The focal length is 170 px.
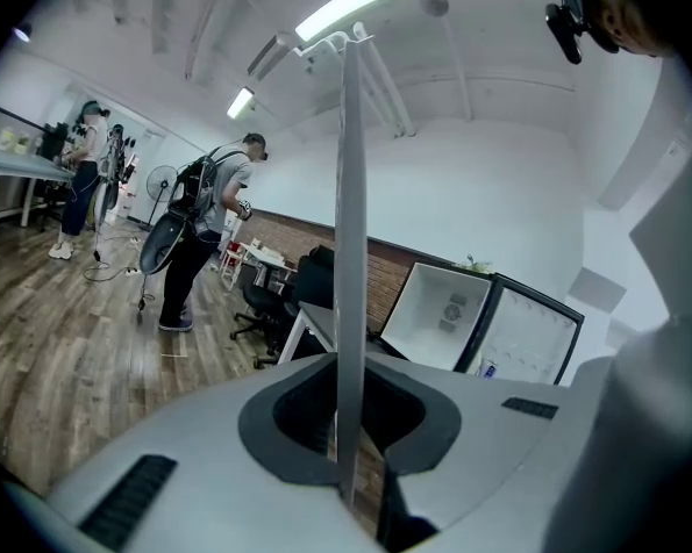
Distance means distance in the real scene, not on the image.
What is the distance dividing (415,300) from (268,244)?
2.69 m

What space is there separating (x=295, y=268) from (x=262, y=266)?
0.50 meters

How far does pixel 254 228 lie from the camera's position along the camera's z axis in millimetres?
3319

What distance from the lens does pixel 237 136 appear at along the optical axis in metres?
3.06

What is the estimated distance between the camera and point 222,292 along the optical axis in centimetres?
214.9

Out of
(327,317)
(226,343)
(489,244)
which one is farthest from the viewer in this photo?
(226,343)

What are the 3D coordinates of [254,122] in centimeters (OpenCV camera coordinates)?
(-195.9, -331.2, 271.6)

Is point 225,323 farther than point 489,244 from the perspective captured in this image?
Yes

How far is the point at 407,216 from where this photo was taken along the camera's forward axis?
4.877 feet

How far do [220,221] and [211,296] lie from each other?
1.26m

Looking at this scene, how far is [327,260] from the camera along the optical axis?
1.55m

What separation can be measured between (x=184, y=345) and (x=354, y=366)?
1563mm

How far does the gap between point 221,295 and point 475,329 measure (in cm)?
257.6

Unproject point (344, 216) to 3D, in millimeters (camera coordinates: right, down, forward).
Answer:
(0, -30, 86)

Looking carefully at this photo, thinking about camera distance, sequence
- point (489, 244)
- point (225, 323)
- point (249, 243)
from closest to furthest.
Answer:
point (489, 244)
point (225, 323)
point (249, 243)

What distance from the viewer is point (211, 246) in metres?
1.10

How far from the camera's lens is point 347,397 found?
0.08 metres

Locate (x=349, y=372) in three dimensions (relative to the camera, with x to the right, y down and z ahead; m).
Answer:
(0.002, 0.048, 0.082)

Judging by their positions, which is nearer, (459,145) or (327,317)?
(327,317)

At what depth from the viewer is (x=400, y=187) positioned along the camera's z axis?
5.211ft

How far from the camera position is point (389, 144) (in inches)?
71.04

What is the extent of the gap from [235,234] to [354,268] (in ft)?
15.14

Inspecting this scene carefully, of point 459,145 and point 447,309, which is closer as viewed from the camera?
point 447,309
